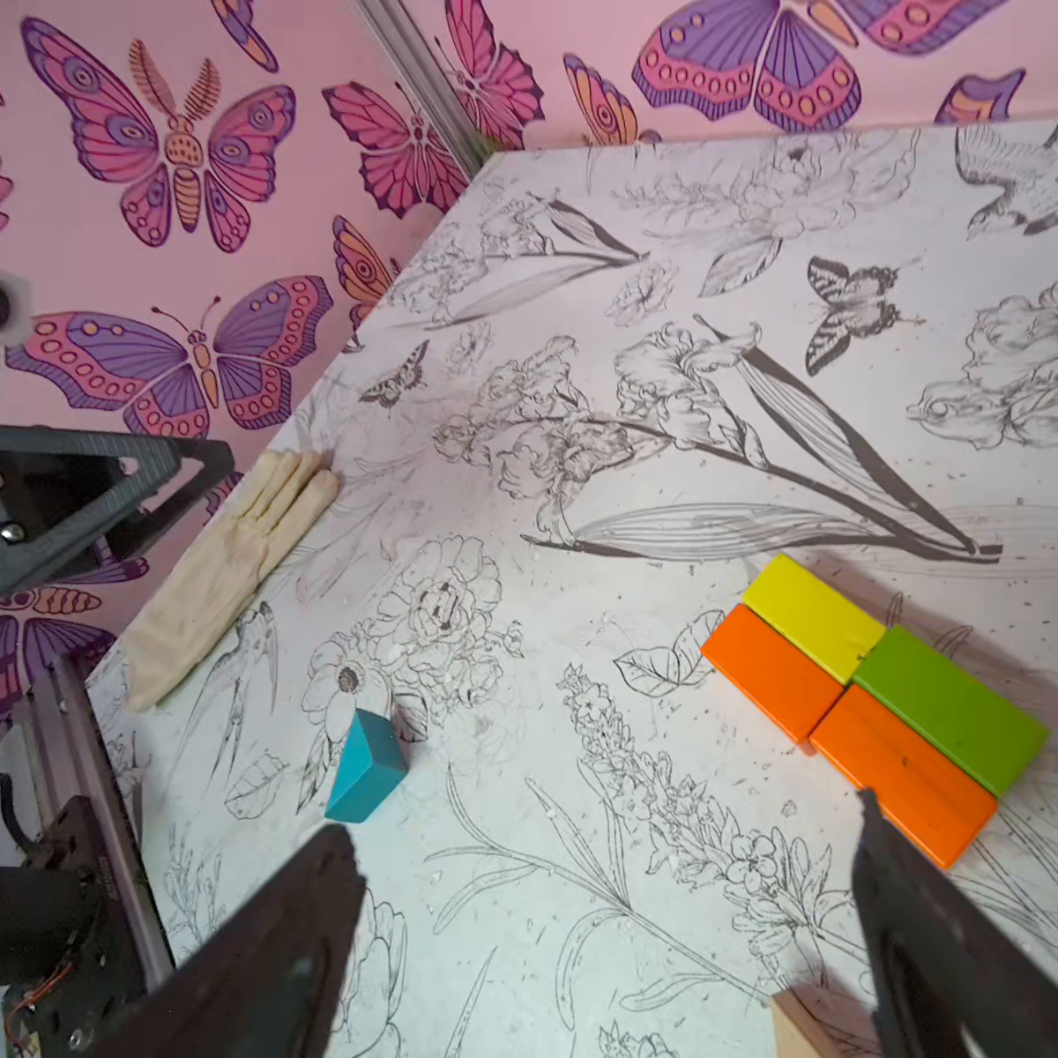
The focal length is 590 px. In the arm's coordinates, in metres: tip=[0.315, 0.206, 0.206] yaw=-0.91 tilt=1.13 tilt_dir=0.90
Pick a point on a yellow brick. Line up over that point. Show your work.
Yellow brick: pixel (811, 619)
Spot straight below the gripper: (821, 925)
Error right in the image ~ 0.023 m
Error up in the image ~ 0.108 m
Image right, in the arm's axes = (cos(yaw), sin(yaw)) = (cos(-0.91), sin(-0.91)) = (0.614, -0.790)
Image up, in the arm's axes = (-sin(yaw), cos(yaw)) = (0.790, 0.614)
Move = error right * image right + error up * image up = 0.023 * (0.614, -0.790) + 0.108 * (0.790, 0.614) = (0.099, 0.048) m
Goal = tip + move = (0.315, 0.206) + (0.099, 0.048) = (0.414, 0.254) m
Length of the move = sqrt(0.099**2 + 0.048**2) = 0.110 m
Lined up to begin with (within 0.02 m)? 0.110 >= 0.02, so no
